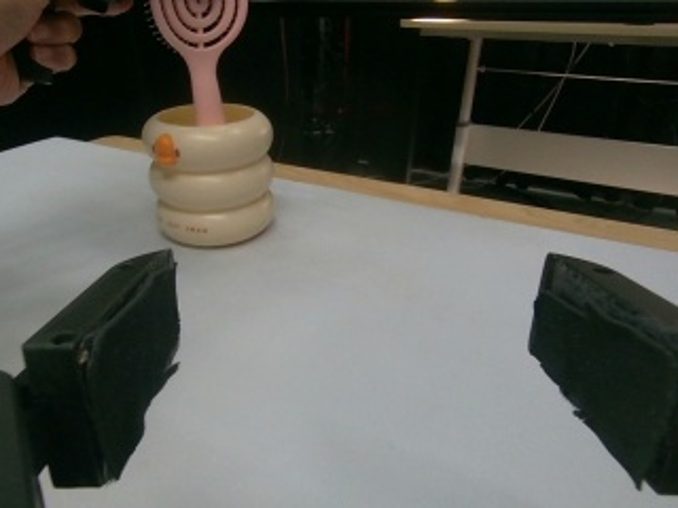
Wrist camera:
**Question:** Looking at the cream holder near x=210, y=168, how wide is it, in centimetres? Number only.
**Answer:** 9.4

